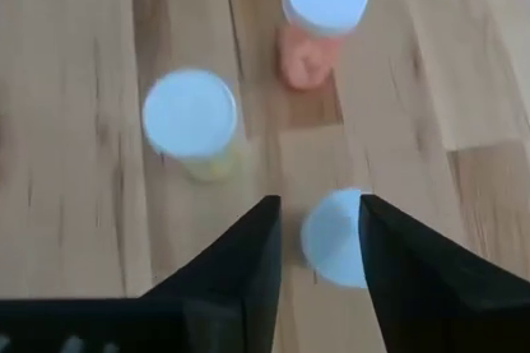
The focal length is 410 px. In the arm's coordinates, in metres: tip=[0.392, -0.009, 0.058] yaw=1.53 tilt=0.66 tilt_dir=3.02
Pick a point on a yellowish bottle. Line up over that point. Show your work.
Yellowish bottle: at (190, 120)
Going straight down, the gripper lands at: (328, 210)
Error right in the picture: about -0.038 m
Error up in the picture: about 0.024 m
Picture right, in the arm's axes = (cos(yaw), sin(yaw)) = (cos(1.53), sin(1.53)) = (0.041, 0.999)
Picture up, in the arm's axes = (-sin(yaw), cos(yaw)) = (-0.999, 0.041)
Move = error right * picture right + error up * picture up = -0.038 * (0.041, 0.999) + 0.024 * (-0.999, 0.041) = (-0.026, -0.037) m
Target = tip + move = (0.392, -0.009) + (-0.026, -0.037) = (0.366, -0.046) m
Length of the move = sqrt((-0.026)^2 + (-0.037)^2) = 0.045 m
Already lined up (within 0.02 m)? 0.045 >= 0.02, so no
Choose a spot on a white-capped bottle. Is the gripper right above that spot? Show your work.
White-capped bottle: at (333, 237)
Going straight down, the gripper lands at: (328, 210)
Error right in the picture: about 0.001 m
Error up in the picture: about -0.007 m
Picture right, in the arm's axes = (cos(yaw), sin(yaw)) = (cos(1.53), sin(1.53)) = (0.041, 0.999)
Picture up, in the arm's axes = (-sin(yaw), cos(yaw)) = (-0.999, 0.041)
Move = error right * picture right + error up * picture up = 0.001 * (0.041, 0.999) + (-0.007) * (-0.999, 0.041) = (0.007, 0.001) m
Target = tip + move = (0.392, -0.009) + (0.007, 0.001) = (0.399, -0.008) m
Length of the move = sqrt(0.007^2 + 0.001^2) = 0.007 m
Lined up (within 0.02 m)? 0.007 < 0.02, so yes
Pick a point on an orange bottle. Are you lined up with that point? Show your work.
Orange bottle: at (320, 19)
Going straight down, the gripper lands at: (328, 210)
Error right in the picture: about -0.001 m
Error up in the picture: about 0.058 m
Picture right, in the arm's axes = (cos(yaw), sin(yaw)) = (cos(1.53), sin(1.53)) = (0.041, 0.999)
Picture up, in the arm's axes = (-sin(yaw), cos(yaw)) = (-0.999, 0.041)
Move = error right * picture right + error up * picture up = -0.001 * (0.041, 0.999) + 0.058 * (-0.999, 0.041) = (-0.058, 0.001) m
Target = tip + move = (0.392, -0.009) + (-0.058, 0.001) = (0.334, -0.008) m
Length of the move = sqrt((-0.058)^2 + 0.001^2) = 0.058 m
Lined up (within 0.02 m)? 0.058 >= 0.02, so no
